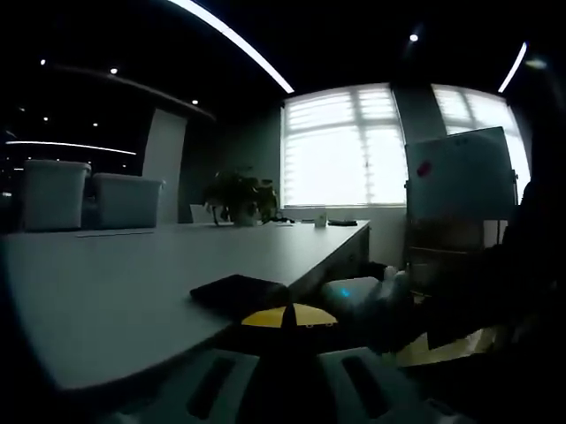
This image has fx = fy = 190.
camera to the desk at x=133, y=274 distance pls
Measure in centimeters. 13.5cm, roughly.
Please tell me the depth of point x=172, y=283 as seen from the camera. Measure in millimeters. Point x=172, y=283 sits about 134mm away.
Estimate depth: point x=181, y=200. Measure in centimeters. I'd estimate 290.5cm.
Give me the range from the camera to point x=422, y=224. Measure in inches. Looks like 45.0in.
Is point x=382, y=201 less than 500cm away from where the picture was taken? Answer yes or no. yes
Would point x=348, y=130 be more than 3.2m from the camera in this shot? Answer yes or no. no
